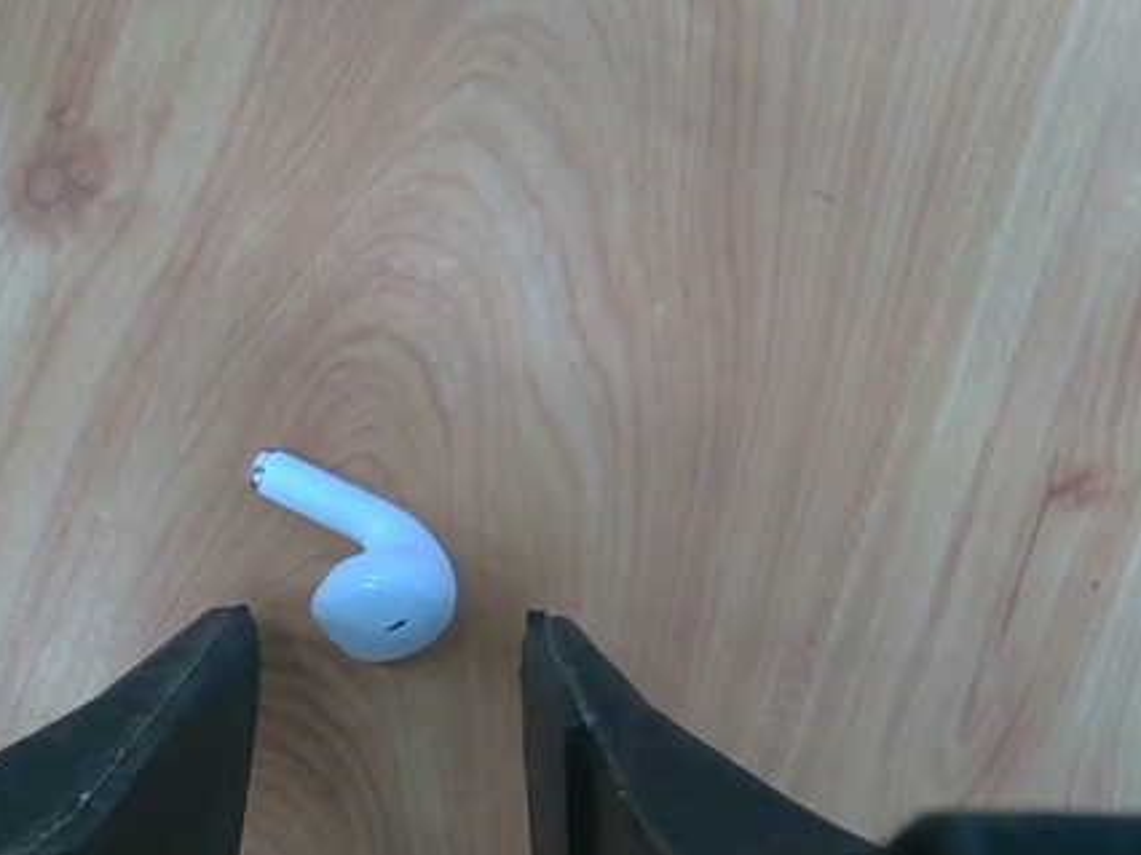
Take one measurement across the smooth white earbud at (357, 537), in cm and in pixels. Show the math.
Real size: about 2.6 cm
Endpoints: (327, 472), (410, 652)
Apparent size = sqrt((410 - 327)^2 + (652 - 472)^2) = 198 px
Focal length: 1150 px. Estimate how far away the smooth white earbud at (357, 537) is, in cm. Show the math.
Distance from the camera = focal length * real size / apparent size = 1150 * 2.6 / 198 = 15.1 cm
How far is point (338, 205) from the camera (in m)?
0.151
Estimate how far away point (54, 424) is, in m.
0.151
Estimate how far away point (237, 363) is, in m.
0.152
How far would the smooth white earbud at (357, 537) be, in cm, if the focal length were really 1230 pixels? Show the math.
Distance from the camera = focal length * real size / apparent size = 1230 * 2.6 / 198 = 16.2 cm
